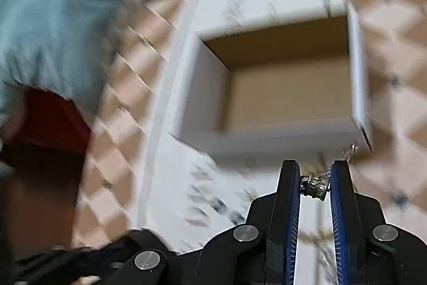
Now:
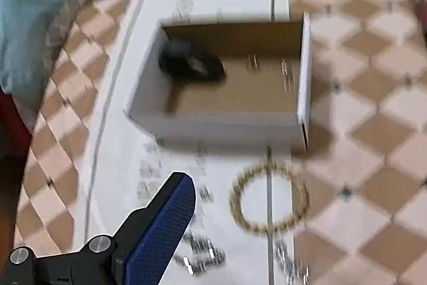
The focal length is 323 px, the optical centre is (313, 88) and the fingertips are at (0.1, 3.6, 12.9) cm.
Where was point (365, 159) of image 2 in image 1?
[423, 163]
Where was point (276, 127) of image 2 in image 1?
[327, 135]
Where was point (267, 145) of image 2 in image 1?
[319, 151]
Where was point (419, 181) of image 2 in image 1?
out of view
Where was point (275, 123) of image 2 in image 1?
[325, 130]
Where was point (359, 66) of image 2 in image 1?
[420, 58]
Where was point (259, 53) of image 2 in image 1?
[311, 50]
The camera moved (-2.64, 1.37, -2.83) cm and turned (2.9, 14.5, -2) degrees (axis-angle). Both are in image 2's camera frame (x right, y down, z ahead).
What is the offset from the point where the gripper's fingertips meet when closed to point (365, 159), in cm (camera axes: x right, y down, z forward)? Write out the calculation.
In image 1: (423, 163)
Lens distortion: too large to triangulate
Depth ≈ 32.0 cm
Right of the camera ≈ 5.2 cm
Down from the camera ≈ 7.2 cm
From the fingertips = (right, down, depth) − fingertips = (5.2, 7.2, 32.0) − (0.1, 3.6, 12.9) = (5.1, 3.6, 19.1) cm
Would the fingertips close on that exact spot? no
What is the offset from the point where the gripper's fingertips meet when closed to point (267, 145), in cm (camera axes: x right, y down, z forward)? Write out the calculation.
In image 1: (319, 151)
Lens distortion: small
Without the rotation = (319, 151) rotated by (-2.9, -14.5, 2) degrees = (233, 169)
Shift in x = 233 − 267 = -34 px
Pixels from centre = 233 − 313 = -80 px
Depth = (focal length × move right − pixels from centre × move ahead) / shift = (323 × (-2.64) − (-80) × (-2.83)) / (-34) = (-852.72 − 226.4) / (-34) = -1079.12 / (-34) = 31.7 cm
Right of the camera = (x − centre x) × depth / focal length = (267 − 313) × 31.7 / 323 = -4.5 cm
Down from the camera = (y − centre y) × depth / focal length = (145 − 88) × 31.7 / 323 = 5.6 cm
From the fingertips = (right, down, depth) − fingertips = (-4.5, 5.6, 31.7) − (0.1, 3.6, 12.9) = (-4.6, 2.0, 18.8) cm
Would the fingertips close on that exact spot? no
